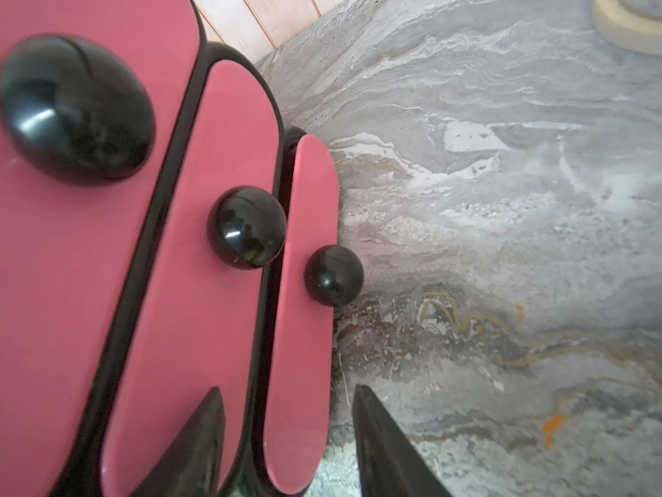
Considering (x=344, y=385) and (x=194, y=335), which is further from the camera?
(x=344, y=385)

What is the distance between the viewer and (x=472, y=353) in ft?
0.457

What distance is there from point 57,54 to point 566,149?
19.9 cm

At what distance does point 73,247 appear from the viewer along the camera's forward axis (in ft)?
0.209

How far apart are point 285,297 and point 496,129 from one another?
149 mm

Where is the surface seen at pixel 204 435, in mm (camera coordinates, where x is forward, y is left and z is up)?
(71, 34, -47)

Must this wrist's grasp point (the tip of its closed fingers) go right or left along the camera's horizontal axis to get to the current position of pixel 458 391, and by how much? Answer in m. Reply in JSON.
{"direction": "right", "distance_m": 0.070}

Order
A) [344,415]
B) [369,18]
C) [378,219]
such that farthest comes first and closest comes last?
1. [369,18]
2. [378,219]
3. [344,415]

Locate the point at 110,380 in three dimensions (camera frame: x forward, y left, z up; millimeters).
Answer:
(69, 61, -34)

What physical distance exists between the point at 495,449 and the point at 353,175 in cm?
16.3

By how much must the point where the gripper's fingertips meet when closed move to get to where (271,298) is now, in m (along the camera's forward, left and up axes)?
(0.030, 0.014, 0.028)

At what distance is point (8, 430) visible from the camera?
0.051 meters

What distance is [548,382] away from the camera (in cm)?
12.4

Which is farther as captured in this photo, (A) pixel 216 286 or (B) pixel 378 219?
(B) pixel 378 219

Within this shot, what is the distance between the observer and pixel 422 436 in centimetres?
13.7

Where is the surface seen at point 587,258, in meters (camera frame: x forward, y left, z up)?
(0.133, -0.105, -0.004)

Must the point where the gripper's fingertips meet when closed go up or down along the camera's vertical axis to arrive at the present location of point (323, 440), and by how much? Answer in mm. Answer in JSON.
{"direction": "down", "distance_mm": 37}

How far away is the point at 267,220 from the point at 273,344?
0.166 ft

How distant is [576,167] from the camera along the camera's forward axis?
147 mm

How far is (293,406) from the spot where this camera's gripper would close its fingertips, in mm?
30

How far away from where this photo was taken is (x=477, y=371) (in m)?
0.136

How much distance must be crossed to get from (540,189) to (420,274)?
0.066 meters

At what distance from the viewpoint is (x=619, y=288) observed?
0.125 metres

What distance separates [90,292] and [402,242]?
153 millimetres

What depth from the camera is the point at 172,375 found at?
3.18 inches

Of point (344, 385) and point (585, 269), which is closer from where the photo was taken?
point (585, 269)

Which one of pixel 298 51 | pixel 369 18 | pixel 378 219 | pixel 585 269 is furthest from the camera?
pixel 298 51
